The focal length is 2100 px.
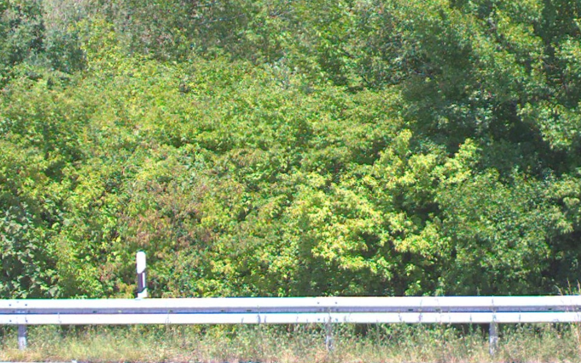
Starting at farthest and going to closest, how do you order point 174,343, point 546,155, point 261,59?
point 261,59 > point 546,155 > point 174,343

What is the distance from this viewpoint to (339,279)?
27.5 meters

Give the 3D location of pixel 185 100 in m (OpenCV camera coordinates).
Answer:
(-1.66, -1.29, 33.33)

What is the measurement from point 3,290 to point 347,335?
224 inches

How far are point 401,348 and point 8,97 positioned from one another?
353 inches

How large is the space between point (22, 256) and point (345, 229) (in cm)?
456

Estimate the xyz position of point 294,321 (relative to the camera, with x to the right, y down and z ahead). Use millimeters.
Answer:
(43, 1673, 25315)

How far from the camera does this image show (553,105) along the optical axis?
26.6 meters

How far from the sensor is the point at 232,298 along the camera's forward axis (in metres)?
27.8

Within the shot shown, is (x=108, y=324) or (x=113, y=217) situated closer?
(x=108, y=324)

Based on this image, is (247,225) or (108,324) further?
(247,225)

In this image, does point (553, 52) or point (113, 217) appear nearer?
point (553, 52)

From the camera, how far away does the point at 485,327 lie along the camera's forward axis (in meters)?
27.3

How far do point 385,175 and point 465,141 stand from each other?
115 cm

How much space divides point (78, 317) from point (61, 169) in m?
3.40

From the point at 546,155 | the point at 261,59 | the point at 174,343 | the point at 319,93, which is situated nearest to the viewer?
the point at 174,343

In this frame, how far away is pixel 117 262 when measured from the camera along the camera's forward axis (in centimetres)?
2928

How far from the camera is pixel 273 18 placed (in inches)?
1463

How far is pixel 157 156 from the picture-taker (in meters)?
30.0

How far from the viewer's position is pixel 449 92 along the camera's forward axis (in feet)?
91.1

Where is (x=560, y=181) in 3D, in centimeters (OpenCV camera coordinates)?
(346, 0, 2677)

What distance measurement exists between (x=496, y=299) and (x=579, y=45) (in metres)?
3.84

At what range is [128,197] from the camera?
29.2 meters
